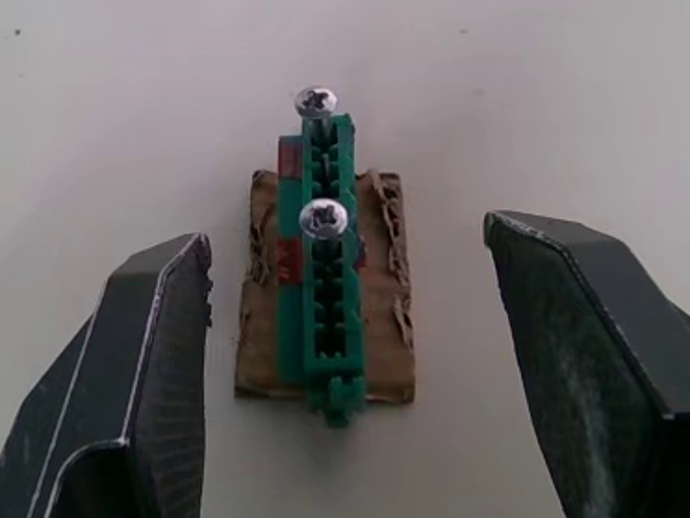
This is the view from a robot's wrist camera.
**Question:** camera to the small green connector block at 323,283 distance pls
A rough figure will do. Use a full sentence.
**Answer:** The distance between the lens and the small green connector block at 323,283 is 0.10 metres.

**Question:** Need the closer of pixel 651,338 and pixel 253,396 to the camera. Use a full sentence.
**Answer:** Of pixel 253,396 and pixel 651,338, the one nearer the lens is pixel 651,338.

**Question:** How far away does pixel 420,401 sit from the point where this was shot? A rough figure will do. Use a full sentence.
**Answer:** The image puts pixel 420,401 at a depth of 0.10 metres.

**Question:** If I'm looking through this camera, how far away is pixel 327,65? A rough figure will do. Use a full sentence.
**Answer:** The range from the camera to pixel 327,65 is 0.13 metres.

